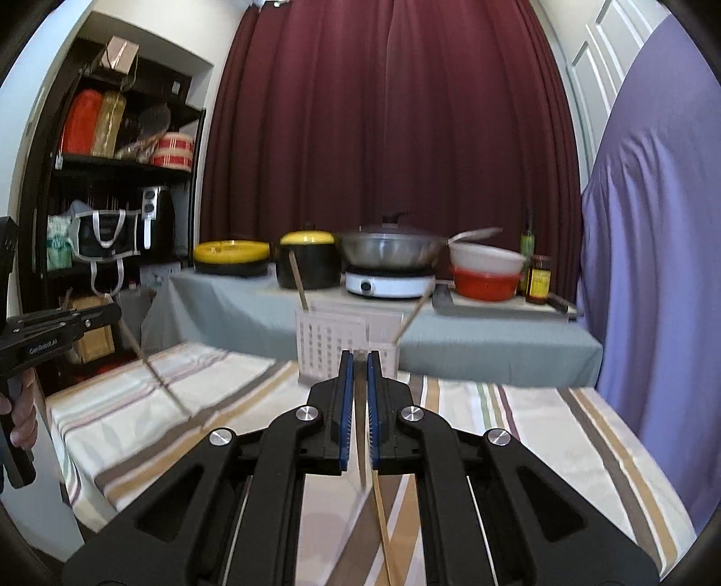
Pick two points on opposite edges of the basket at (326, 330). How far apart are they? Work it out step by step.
True span ≈ 17.1 cm
Edge pixels: (296, 344), (391, 342)
Apparent span = √((391 − 296)² + (344 − 342)²) = 95 px
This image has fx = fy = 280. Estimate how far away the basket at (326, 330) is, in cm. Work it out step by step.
Depth = focal length × true span ÷ apparent span = 280 × 17.1 ÷ 95 = 50.4 cm
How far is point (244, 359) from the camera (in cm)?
59.0
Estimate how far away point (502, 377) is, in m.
0.545
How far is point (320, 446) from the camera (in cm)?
6.7
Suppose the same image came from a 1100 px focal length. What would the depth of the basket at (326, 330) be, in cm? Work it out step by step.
Depth = focal length × true span ÷ apparent span = 1100 × 17.1 ÷ 95 = 198.0 cm
